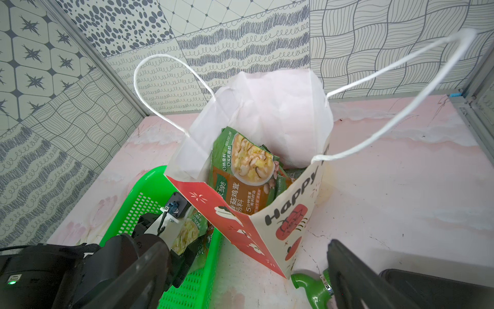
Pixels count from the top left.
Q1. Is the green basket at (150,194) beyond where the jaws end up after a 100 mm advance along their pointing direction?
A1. Yes.

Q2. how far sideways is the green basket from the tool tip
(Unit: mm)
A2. Looks like 250 mm left.

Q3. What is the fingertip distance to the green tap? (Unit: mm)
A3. That's about 265 mm.

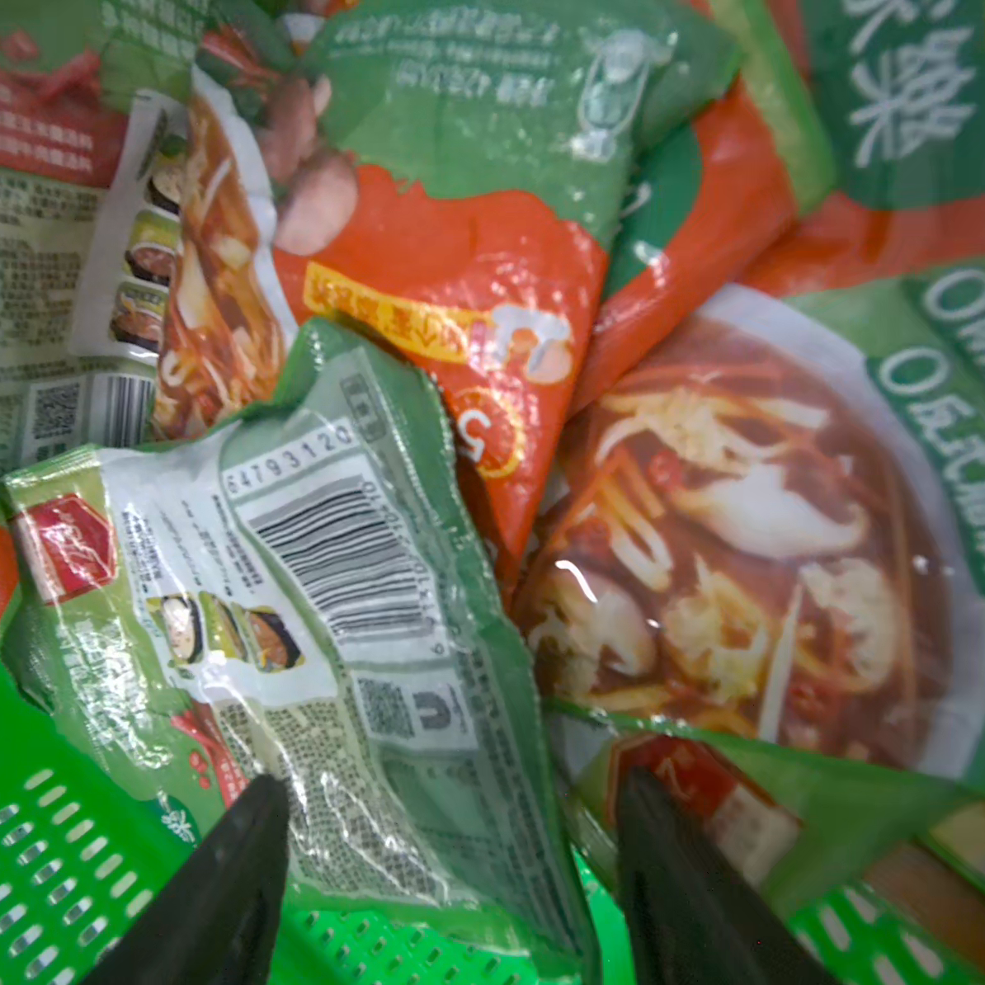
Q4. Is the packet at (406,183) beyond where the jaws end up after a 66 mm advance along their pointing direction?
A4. No.

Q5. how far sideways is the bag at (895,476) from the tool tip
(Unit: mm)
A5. Looks like 61 mm right.

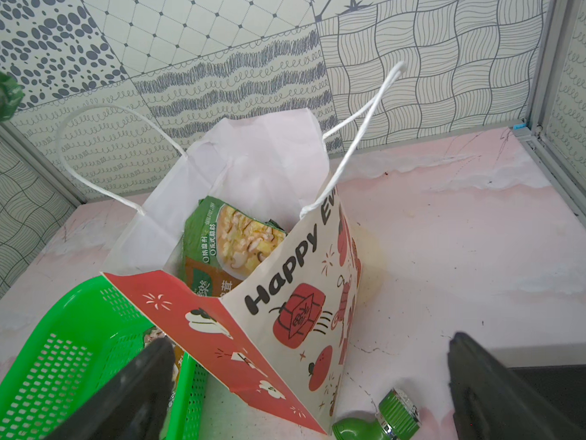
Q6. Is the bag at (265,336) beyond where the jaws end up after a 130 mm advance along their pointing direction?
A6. No.

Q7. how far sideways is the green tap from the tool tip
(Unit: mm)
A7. Looks like 85 mm right.

